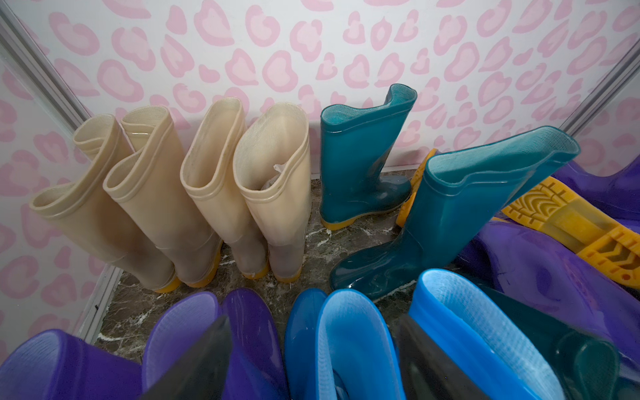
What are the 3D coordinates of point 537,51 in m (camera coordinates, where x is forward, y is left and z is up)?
(0.484, -0.487, 0.299)

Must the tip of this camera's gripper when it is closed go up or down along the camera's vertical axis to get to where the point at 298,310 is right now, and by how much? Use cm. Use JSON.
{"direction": "down", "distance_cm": 12.0}

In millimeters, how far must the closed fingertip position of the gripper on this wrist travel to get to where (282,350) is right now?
323

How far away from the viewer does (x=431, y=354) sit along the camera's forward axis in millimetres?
70

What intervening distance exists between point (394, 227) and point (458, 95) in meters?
0.335

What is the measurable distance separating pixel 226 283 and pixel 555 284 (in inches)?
19.70

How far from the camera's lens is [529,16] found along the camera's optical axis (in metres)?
0.434

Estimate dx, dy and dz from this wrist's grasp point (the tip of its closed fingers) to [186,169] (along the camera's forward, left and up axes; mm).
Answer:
(137, 131, 80)

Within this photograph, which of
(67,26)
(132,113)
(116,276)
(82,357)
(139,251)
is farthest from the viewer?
(116,276)

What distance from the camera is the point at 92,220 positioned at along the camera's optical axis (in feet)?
0.772

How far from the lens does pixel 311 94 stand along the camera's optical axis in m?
0.487

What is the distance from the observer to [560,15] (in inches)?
17.32

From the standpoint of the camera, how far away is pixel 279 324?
39.0 centimetres

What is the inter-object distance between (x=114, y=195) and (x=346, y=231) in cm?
40.2

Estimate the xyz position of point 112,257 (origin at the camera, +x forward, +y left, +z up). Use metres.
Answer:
(0.287, 0.256, -0.069)

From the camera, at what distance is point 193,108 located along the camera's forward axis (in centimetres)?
47.2

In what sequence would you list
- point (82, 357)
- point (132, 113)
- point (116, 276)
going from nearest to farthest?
1. point (82, 357)
2. point (132, 113)
3. point (116, 276)

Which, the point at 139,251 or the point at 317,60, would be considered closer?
the point at 139,251

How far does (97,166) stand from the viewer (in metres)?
0.237

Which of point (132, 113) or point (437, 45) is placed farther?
point (437, 45)

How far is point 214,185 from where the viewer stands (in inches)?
8.89

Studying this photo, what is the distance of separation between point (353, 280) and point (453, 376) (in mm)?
338

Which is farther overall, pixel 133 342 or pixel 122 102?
pixel 122 102

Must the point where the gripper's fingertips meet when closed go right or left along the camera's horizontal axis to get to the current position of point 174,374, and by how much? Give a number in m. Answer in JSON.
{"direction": "left", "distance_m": 0.040}

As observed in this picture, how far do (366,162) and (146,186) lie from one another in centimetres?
30.1

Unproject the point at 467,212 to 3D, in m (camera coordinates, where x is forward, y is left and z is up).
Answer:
(0.250, -0.173, -0.013)

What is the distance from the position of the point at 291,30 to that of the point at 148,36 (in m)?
0.241
